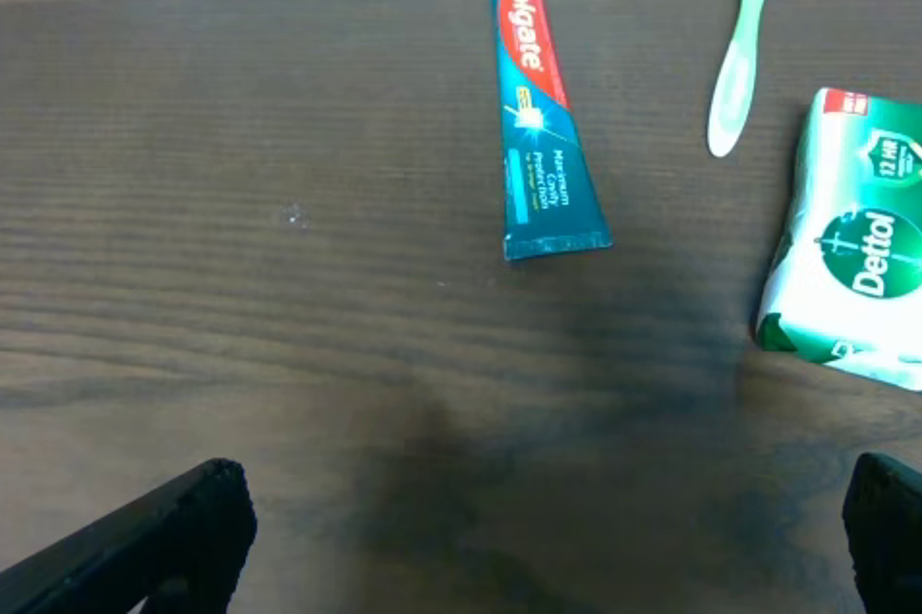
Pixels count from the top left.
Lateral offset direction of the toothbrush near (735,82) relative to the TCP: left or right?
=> right
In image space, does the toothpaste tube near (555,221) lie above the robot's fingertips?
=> yes
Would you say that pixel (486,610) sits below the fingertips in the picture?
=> yes
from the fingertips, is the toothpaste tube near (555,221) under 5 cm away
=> no
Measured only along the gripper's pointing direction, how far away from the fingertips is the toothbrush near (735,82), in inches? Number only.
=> 6.5
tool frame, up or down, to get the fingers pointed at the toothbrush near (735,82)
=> up
